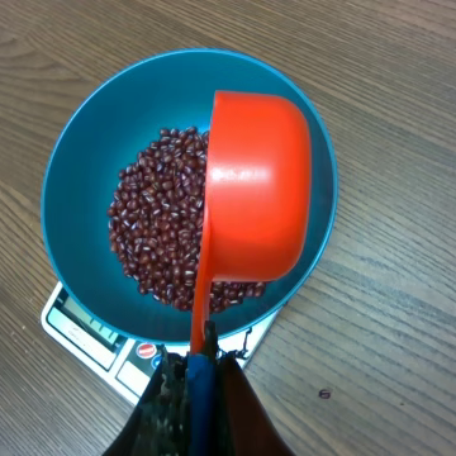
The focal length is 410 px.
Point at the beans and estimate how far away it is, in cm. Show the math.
Location: (152, 228)
Endpoints: (148, 292), (161, 128)
Size in the image = √((161 − 148)² + (292 − 128)²) = 165 px
Actual size ≈ 11.5 cm
Distance = focal length × actual size / size in the image = 410 × 11.5 / 165 = 28.6 cm
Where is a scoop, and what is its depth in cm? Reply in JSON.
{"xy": [252, 190], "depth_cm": 9.4}
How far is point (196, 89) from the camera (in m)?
0.265
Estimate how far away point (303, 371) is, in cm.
28.6
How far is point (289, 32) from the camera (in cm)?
34.5
